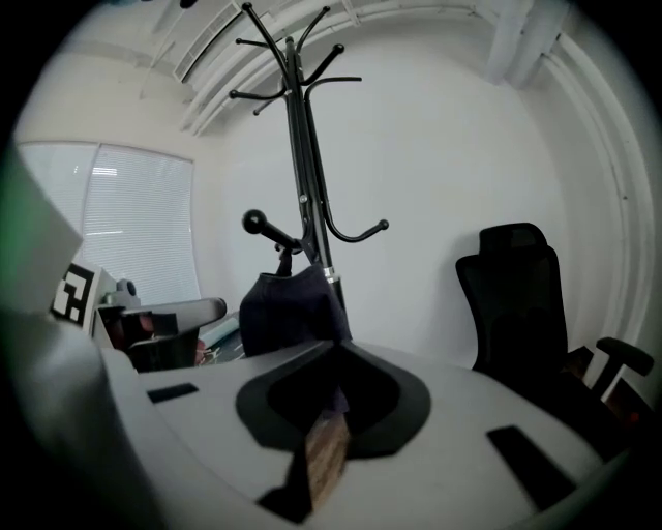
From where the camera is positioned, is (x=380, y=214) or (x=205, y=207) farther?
(x=205, y=207)

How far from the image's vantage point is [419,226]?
0.716 m

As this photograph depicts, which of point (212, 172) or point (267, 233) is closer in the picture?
point (267, 233)

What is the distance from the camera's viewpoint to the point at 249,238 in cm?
122.5

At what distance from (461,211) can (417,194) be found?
0.788 feet

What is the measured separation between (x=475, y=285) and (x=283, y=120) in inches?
66.67

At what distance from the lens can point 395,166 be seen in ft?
2.371

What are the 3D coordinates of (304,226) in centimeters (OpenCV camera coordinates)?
(-4.2, -5.5, 22.4)

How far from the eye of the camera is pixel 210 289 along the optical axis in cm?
130.4

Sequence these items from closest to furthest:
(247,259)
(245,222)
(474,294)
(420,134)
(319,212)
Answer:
(245,222) < (319,212) < (474,294) < (420,134) < (247,259)

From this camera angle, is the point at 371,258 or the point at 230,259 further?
the point at 230,259

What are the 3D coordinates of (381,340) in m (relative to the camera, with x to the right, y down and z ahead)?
(0.285, 0.459, 0.859)

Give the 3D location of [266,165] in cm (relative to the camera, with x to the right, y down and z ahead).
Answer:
(-54.7, -80.1, 109.4)

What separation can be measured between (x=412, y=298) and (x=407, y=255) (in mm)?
232

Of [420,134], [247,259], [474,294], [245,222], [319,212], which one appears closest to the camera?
[245,222]

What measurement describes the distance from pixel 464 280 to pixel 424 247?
0.805 feet

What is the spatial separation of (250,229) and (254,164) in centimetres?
146.3

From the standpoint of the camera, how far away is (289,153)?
3.264ft

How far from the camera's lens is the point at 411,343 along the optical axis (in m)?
0.783

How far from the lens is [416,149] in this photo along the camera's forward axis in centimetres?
66.4

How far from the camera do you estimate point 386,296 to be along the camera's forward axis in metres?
0.825

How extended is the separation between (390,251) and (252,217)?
766 mm

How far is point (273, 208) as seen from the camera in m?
1.096
